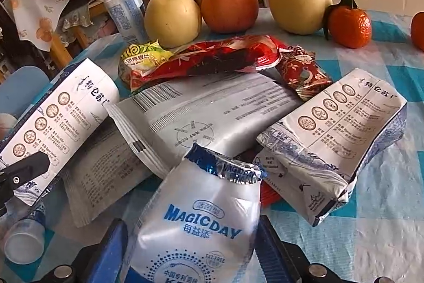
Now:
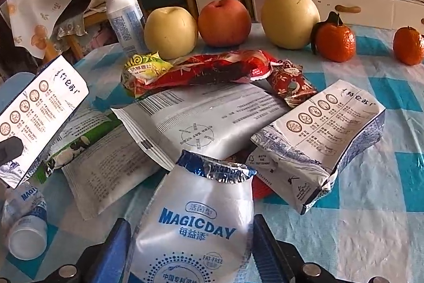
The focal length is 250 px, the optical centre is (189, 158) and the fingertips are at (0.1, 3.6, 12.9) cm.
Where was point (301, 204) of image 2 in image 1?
[313, 215]
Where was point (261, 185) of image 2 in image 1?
[269, 190]
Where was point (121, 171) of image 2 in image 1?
[116, 174]
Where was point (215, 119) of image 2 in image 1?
[216, 115]
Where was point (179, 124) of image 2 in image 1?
[175, 122]
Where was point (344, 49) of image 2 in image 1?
[359, 34]
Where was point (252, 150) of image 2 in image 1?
[259, 151]
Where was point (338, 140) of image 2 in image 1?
[357, 140]
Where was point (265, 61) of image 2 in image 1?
[273, 48]
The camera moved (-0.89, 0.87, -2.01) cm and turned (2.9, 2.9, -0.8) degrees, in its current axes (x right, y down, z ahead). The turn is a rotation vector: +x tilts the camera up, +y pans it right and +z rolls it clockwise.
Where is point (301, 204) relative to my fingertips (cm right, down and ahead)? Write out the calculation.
Match in image 1: (313, 215)
Lens distortion: large, but it has little effect on this depth
With the camera's turn undone = (313, 215) rotated by (-2.9, -2.9, 0.8) degrees = (298, 229)
Shift in y = 229 − 204 = 25 px
Pixels from centre = 229 − 158 = 71 px
Depth = (focal length × move down − pixels from centre × move ahead) / shift = (250 × 0.87 − 71 × (-2.01)) / 25 = (217.5 − (-142.71)) / 25 = 360.21 / 25 = 14.4 cm
Right of the camera ≈ 7.0 cm
Down from the camera ≈ 2.9 cm
Offset = (right, down, depth) − fingertips = (7.0, 2.9, 14.4) − (0.1, 3.6, 12.9) = (6.9, -0.7, 1.5) cm
Would the fingertips close on that exact spot? no
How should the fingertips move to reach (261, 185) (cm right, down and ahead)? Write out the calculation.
Match in image 1: (269, 190)
Lens distortion: small
With the camera's turn undone = (269, 190) rotated by (-2.9, -2.9, 0.8) degrees = (255, 203)
Shift in y = 203 − 185 = 18 px
Pixels from centre = 203 − 158 = 45 px
Depth = (focal length × move down − pixels from centre × move ahead) / shift = (250 × 0.87 − 45 × (-2.01)) / 18 = (217.5 − (-90.45)) / 18 = 307.95 / 18 = 17.1 cm
Right of the camera ≈ 5.1 cm
Down from the camera ≈ 1.9 cm
Offset = (right, down, depth) − fingertips = (5.1, 1.9, 17.1) − (0.1, 3.6, 12.9) = (5.0, -1.7, 4.2) cm
Would the fingertips close on that exact spot? no
